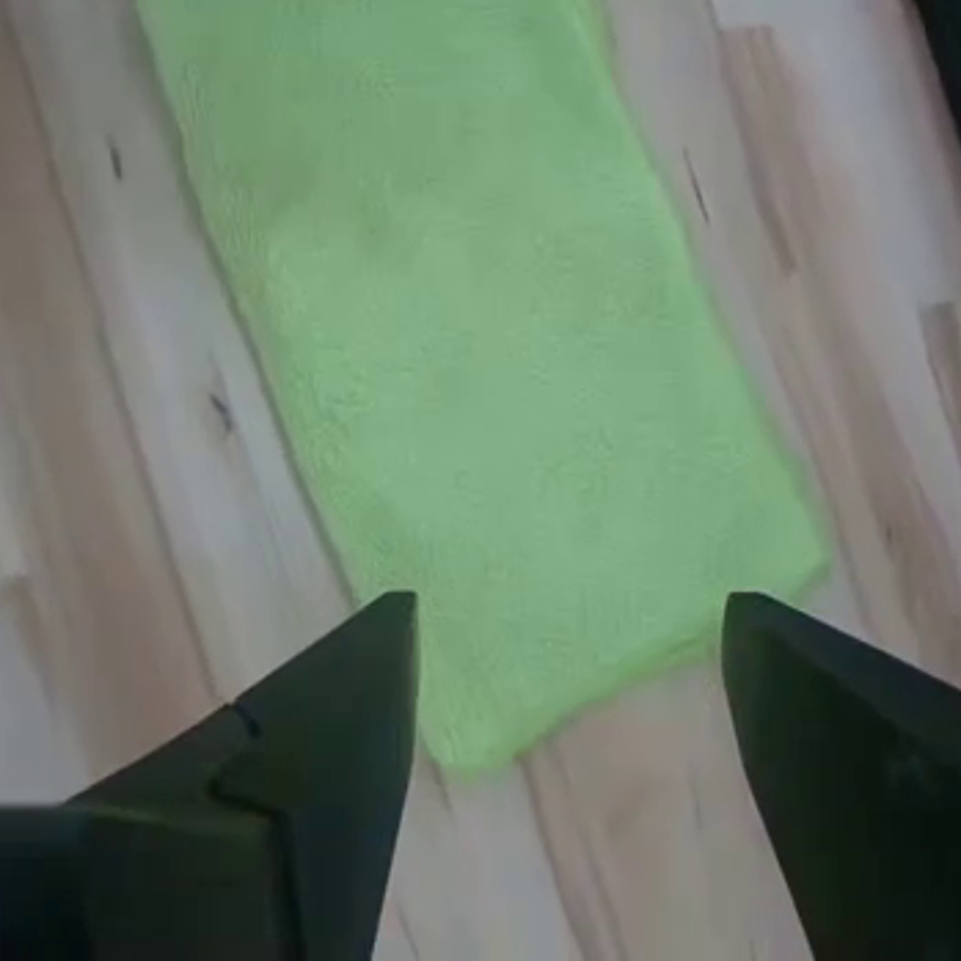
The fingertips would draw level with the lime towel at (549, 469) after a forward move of 165 mm.
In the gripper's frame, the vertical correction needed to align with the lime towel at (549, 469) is 42 mm down.
